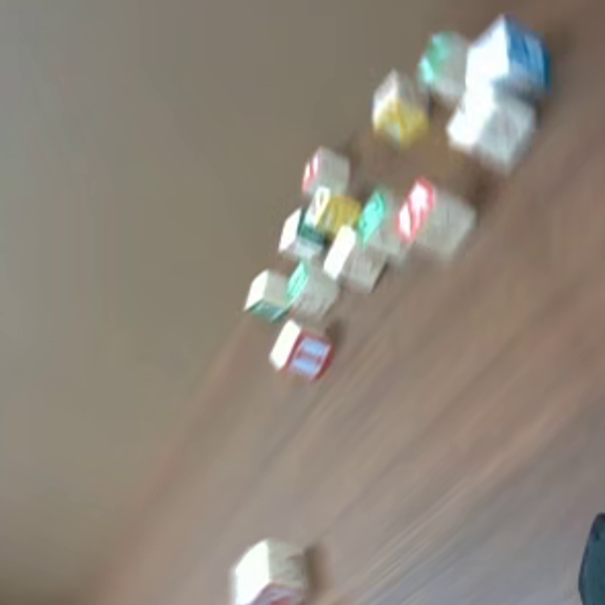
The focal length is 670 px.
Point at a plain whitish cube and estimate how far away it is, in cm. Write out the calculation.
Pixel: (353, 261)
Opposite edges: (330, 247), (380, 272)
Apparent span = √((380 − 330)² + (272 − 247)²) = 56 px
Real span ≈ 3.8 cm
Distance from the camera = focal length × real span ÷ apparent span = 670 × 3.8 ÷ 56 = 45.5 cm
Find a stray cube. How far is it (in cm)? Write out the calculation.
Pixel: (271, 581)
Opposite edges: (232, 570), (307, 585)
Apparent span = √((307 − 232)² + (585 − 570)²) = 76 px
Real span ≈ 4.7 cm
Distance from the camera = focal length × real span ÷ apparent span = 670 × 4.7 ÷ 76 = 41.4 cm
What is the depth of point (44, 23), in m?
0.53
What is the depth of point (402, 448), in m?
0.35
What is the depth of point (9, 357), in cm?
73.6
